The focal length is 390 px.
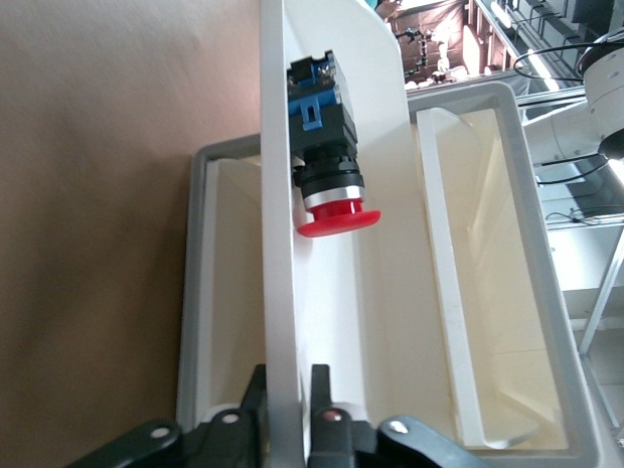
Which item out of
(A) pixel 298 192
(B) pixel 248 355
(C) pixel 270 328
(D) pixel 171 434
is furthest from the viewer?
(B) pixel 248 355

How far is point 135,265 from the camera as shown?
0.935ft

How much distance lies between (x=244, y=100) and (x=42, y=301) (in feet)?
1.21

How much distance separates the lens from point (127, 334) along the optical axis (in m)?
0.27

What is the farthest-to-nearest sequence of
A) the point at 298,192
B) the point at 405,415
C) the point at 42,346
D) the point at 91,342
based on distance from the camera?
the point at 405,415 → the point at 91,342 → the point at 42,346 → the point at 298,192

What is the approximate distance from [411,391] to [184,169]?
267mm

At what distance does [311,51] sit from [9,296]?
0.691 feet

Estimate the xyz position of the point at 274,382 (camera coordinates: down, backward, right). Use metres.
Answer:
(0.048, -0.125, -0.012)

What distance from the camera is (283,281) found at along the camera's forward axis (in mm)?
131

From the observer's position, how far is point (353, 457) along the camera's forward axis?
93 mm

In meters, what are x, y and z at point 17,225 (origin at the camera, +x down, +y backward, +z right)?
(-0.004, -0.204, -0.154)

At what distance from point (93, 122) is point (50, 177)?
55mm

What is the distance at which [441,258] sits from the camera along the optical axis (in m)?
0.27

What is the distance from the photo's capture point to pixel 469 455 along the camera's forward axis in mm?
96

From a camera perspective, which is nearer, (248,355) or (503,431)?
(503,431)

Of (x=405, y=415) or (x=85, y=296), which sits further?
(x=405, y=415)

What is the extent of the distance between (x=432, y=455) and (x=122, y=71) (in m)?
0.32

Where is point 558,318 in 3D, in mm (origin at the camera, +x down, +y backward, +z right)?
(54, -245, 158)

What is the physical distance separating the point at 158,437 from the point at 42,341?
0.15m

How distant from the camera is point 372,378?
0.26 meters

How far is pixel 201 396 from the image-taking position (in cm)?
30.8

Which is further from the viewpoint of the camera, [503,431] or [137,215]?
[137,215]

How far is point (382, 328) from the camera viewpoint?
0.922ft
